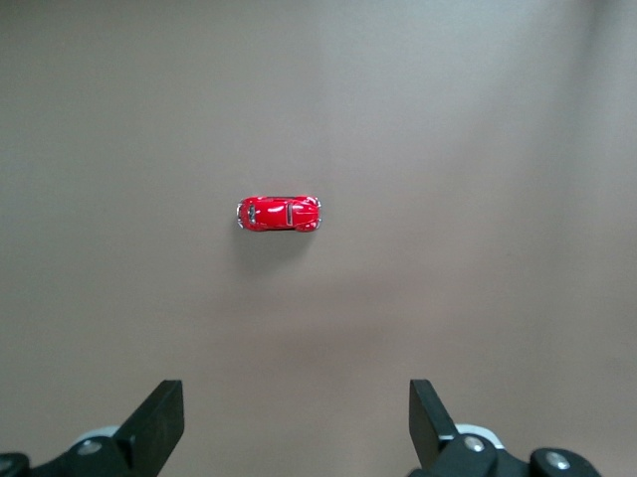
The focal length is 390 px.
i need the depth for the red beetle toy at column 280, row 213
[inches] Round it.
19 in.
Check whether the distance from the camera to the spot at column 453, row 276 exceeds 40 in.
No.
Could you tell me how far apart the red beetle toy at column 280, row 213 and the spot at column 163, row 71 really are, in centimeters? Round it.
24 cm.
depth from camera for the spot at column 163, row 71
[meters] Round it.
0.50 m.
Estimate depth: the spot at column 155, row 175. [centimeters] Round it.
52 cm.
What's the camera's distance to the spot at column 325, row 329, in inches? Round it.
22 in.
